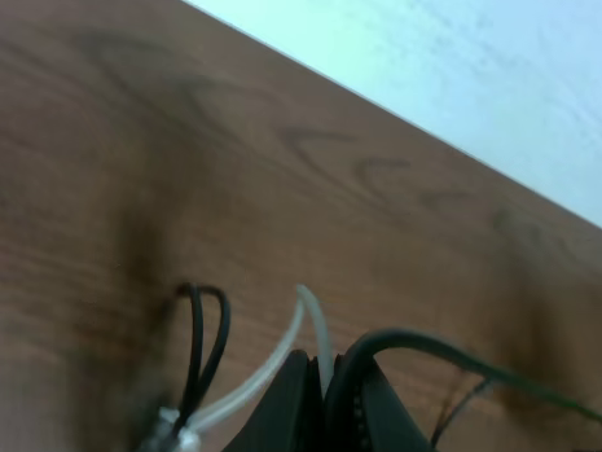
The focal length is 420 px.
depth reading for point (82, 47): 365 mm
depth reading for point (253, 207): 399 mm
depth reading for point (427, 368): 444 mm
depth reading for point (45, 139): 330 mm
